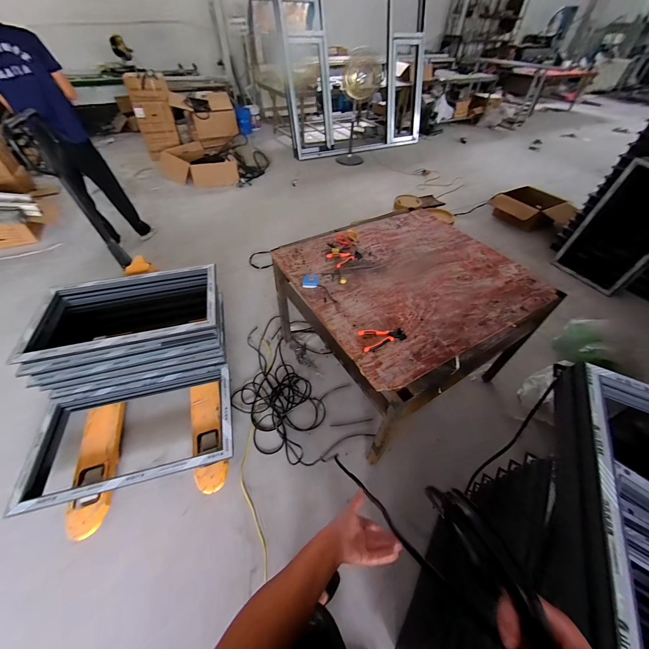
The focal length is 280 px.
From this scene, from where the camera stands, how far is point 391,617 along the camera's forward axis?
1.055 m

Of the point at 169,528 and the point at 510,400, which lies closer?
the point at 169,528

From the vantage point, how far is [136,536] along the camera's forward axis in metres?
1.237

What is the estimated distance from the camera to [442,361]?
3.170ft

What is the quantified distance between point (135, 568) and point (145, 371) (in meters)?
0.888

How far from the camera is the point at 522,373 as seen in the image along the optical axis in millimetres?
1786

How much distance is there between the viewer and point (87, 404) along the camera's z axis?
150.9 centimetres

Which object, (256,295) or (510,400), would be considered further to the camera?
(256,295)

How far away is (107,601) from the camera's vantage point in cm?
112.7

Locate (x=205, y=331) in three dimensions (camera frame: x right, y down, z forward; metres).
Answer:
(-0.634, 0.036, 1.470)

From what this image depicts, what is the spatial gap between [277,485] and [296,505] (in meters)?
0.136

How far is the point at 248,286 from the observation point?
8.346 feet

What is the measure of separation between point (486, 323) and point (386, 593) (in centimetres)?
113.3

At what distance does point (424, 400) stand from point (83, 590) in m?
1.566

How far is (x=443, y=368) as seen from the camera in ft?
3.252

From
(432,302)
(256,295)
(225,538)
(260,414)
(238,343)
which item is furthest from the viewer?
(256,295)

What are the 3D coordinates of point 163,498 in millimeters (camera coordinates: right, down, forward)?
(-770, 832, 1324)

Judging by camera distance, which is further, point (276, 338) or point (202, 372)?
point (276, 338)

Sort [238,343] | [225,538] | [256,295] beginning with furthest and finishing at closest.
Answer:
[256,295], [238,343], [225,538]

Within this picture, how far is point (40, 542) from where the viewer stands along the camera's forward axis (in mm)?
1154

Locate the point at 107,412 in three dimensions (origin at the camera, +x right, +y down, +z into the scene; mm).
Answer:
(-1179, 477, 1507)

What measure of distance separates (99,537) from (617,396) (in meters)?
1.924

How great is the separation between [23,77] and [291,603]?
2.967 meters
